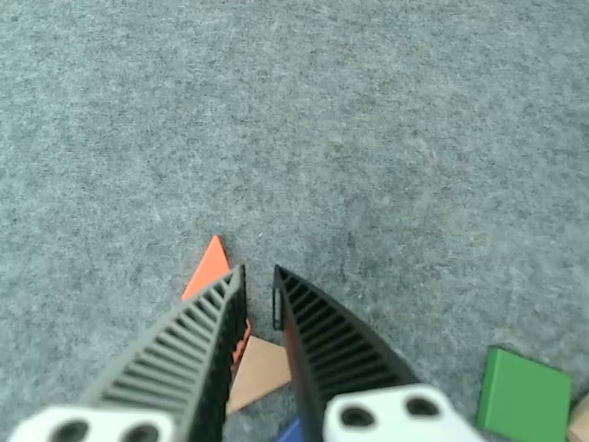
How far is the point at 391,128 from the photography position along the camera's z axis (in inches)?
9.51

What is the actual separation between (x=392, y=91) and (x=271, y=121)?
0.255 ft

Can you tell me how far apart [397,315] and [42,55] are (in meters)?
0.242

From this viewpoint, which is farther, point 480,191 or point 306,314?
point 480,191

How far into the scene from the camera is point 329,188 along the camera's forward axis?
22.3 centimetres

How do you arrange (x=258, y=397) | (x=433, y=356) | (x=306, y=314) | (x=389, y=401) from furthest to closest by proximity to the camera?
(x=433, y=356)
(x=258, y=397)
(x=306, y=314)
(x=389, y=401)

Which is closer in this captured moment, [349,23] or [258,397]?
[258,397]

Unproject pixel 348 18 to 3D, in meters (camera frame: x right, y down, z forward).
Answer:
(0.036, -0.133, 0.273)

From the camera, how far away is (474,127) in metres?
0.247

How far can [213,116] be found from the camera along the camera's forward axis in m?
0.233

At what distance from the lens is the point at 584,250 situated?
0.221 meters

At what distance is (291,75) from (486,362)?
0.186m

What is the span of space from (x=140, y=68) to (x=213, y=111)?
0.169 ft

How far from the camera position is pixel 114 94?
23.2 cm

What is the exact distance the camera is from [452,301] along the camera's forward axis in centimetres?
20.4

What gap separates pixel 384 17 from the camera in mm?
277

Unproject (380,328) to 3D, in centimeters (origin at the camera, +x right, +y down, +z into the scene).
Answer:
(4.1, 5.0, 19.6)

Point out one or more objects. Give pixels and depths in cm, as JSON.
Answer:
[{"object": "orange triangle", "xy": [210, 269], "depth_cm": 18.9}]
